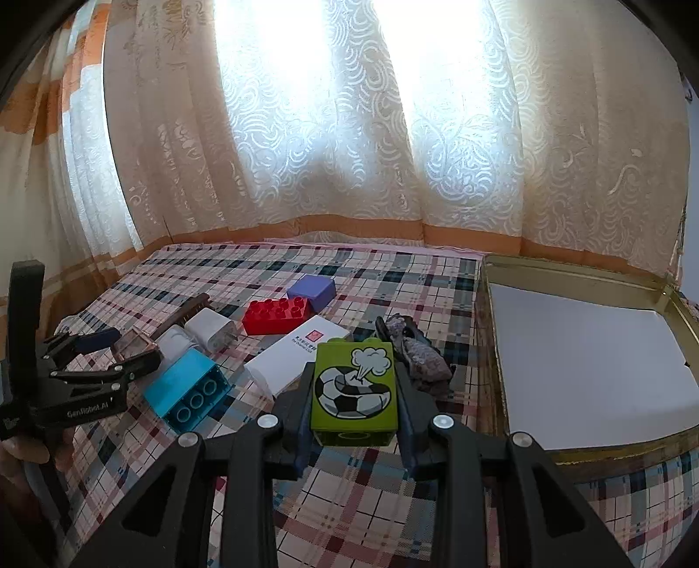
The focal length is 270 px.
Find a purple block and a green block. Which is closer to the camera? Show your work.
Purple block: pixel (319, 289), depth ~ 27.4 cm
Green block: pixel (355, 403), depth ~ 9.1 cm
Compare the depths: 9.1 < 27.4
Closer to the camera: green block
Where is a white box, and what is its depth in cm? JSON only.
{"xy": [282, 361], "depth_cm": 18.4}
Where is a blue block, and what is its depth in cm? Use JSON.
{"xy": [192, 385], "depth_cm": 16.3}
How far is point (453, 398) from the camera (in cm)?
17.3
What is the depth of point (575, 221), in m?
0.257
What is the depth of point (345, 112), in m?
0.285
